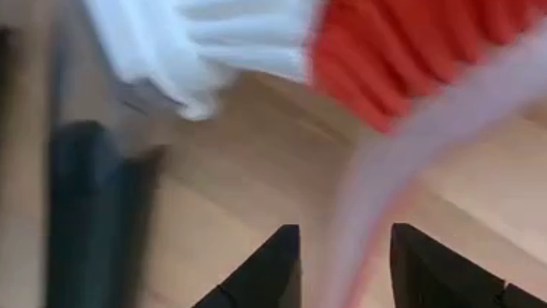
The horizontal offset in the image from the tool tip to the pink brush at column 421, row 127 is 2.0 centimeters right.
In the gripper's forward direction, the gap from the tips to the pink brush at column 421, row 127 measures 3.5 centimeters.
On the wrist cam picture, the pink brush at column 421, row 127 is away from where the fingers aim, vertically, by 2.0 centimeters up.
